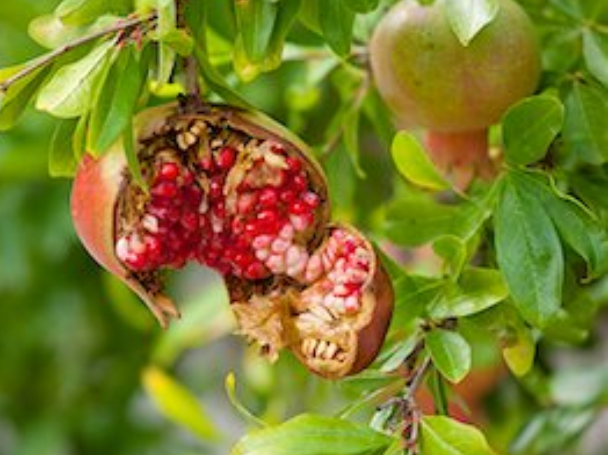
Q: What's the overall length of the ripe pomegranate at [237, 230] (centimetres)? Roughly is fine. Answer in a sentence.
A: It comes to about 11 centimetres.
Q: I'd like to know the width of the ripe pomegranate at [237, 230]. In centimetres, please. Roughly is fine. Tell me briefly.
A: About 7 centimetres, judging by the image.
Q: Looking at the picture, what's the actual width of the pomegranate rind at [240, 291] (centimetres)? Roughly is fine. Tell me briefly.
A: Looks like 7 centimetres.
